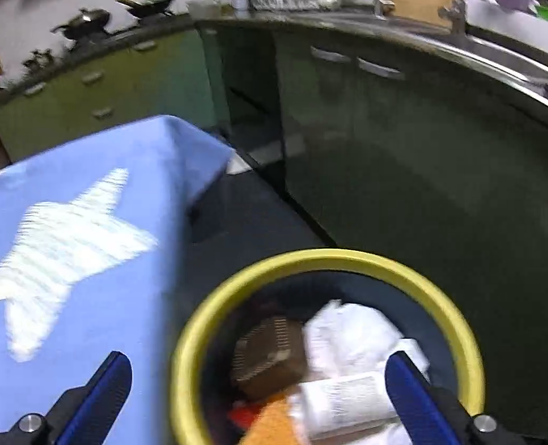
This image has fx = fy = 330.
The surface at <236, 60> to the surface at <531, 219>, how far? Answer in meters. 1.29 meters
The surface at <51, 141> to the surface at <127, 311>, how far? Answer in meters. 1.85 meters
The surface at <229, 345> to the surface at <236, 147>, how far? Answer in meters. 1.68 meters
Find out if the surface at <127, 311> is farther than 0.1 meters from the camera Yes
From the camera's point of view, which is nearer: the surface at <51, 141> or the surface at <229, 345>? The surface at <229, 345>
Determine whether the surface at <254, 172> is positioned farther from the camera than the surface at <236, 60>. Yes
What depth does the camera see the surface at <236, 147> at? Answer in meters. 1.85 meters
Distance of the surface at <531, 219> from the lens? Answer in meters. 0.41 meters
